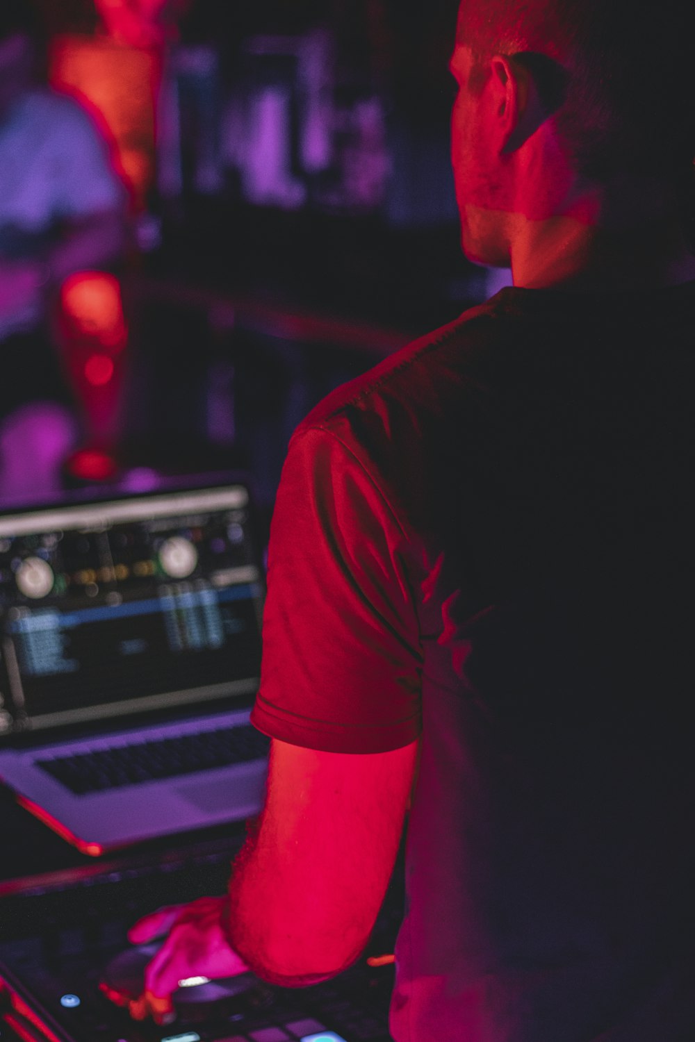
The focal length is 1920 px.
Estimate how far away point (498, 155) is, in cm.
117.2
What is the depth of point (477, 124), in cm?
118.2
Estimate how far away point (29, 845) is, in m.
1.684
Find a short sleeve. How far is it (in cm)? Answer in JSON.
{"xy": [339, 610], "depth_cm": 114.9}
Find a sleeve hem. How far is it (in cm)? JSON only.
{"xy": [333, 733], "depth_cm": 116.1}
